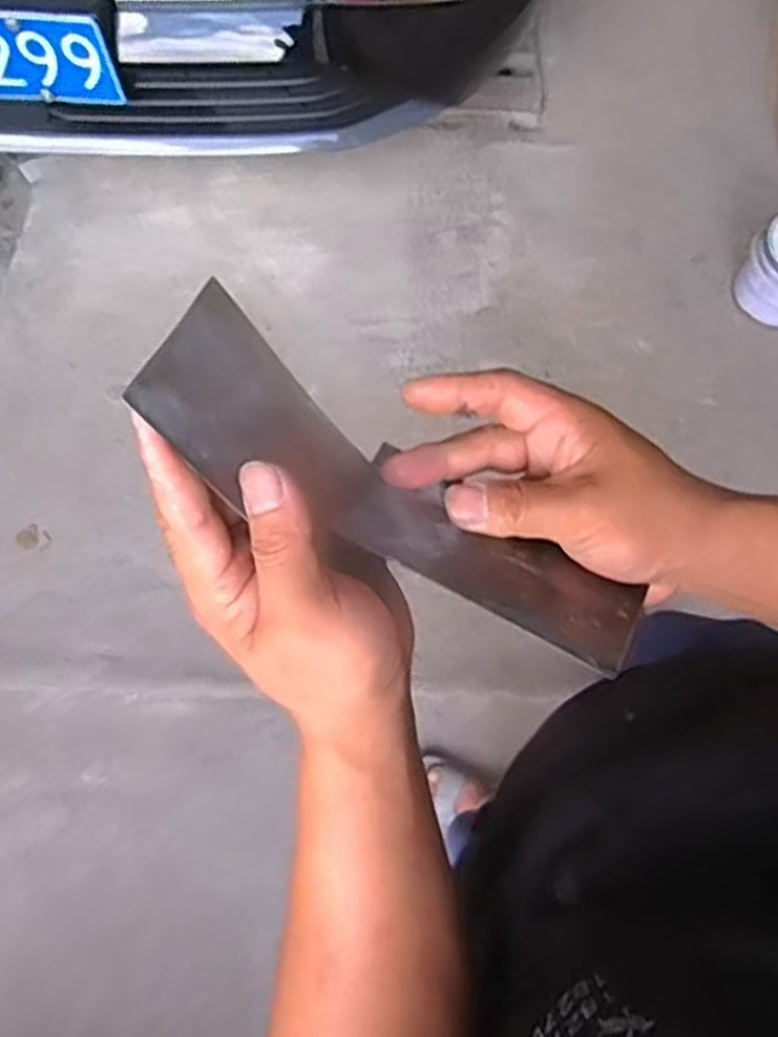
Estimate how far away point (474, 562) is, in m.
0.336
